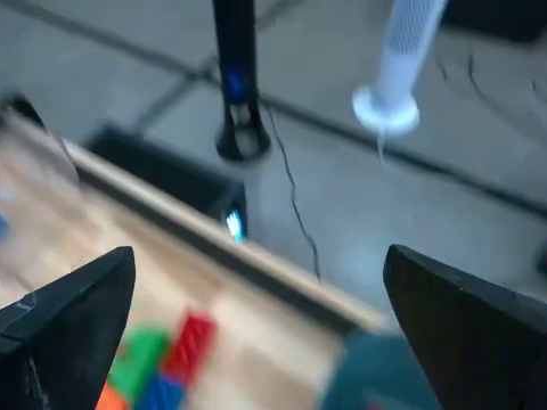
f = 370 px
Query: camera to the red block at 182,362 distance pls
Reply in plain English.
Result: Seen from the camera, the red block at 182,362 lies at a depth of 33.9 centimeters.
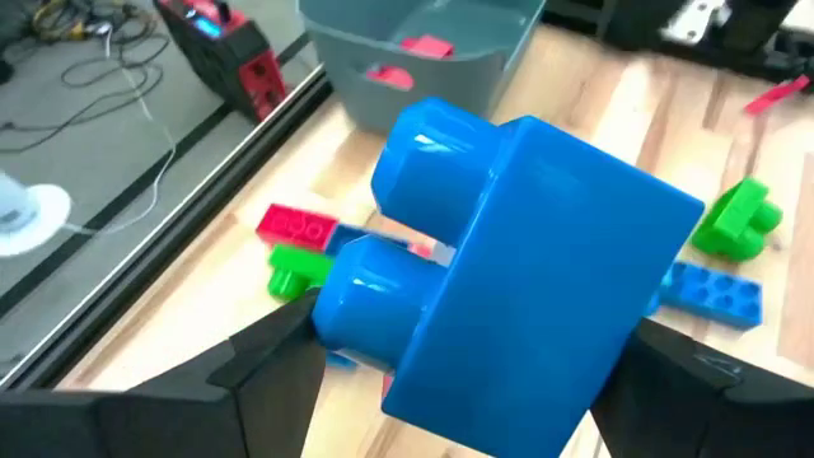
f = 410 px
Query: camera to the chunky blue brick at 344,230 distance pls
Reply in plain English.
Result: Seen from the camera, the chunky blue brick at 344,230 lies at a depth of 33.8 centimeters.
